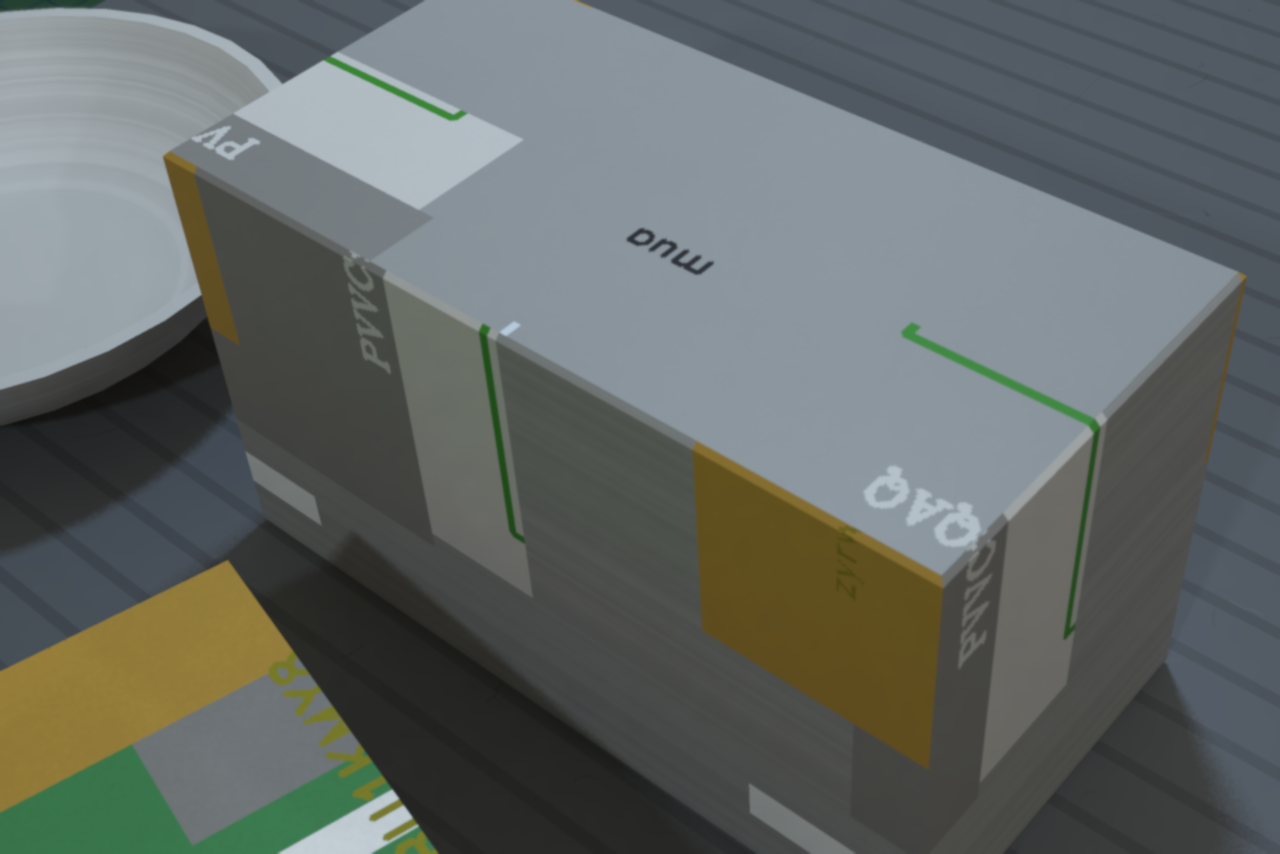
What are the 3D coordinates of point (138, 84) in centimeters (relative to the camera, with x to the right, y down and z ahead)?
(-10.2, -7.0, 37.8)

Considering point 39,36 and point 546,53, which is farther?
point 39,36

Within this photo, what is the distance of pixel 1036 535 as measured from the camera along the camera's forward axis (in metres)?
0.210

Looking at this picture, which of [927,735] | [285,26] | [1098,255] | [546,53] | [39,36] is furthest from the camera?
[285,26]

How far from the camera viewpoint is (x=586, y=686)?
0.868 feet

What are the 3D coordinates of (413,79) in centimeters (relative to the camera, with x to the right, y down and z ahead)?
(-3.3, -5.1, 27.1)

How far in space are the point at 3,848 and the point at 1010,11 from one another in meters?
0.288

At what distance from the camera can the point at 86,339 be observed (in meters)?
0.343

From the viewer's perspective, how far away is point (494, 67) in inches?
10.71

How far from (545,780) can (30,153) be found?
7.50 inches

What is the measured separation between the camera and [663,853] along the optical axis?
0.852ft

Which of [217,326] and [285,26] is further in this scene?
[285,26]

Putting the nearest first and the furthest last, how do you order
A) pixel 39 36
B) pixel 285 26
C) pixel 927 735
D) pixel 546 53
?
pixel 927 735 → pixel 546 53 → pixel 39 36 → pixel 285 26

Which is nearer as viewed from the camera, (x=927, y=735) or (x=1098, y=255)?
(x=927, y=735)

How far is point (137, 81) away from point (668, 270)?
18.5 centimetres

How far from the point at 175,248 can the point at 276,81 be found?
3.8 centimetres

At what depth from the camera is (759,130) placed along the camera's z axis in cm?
25.6

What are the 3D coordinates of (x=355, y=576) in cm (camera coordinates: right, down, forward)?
(-4.6, 2.4, 29.9)

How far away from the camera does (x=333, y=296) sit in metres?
0.250

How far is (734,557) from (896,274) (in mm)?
42

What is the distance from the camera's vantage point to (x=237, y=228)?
258 millimetres

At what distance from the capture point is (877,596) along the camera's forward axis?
0.203m

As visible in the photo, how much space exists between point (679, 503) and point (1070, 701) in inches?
2.60
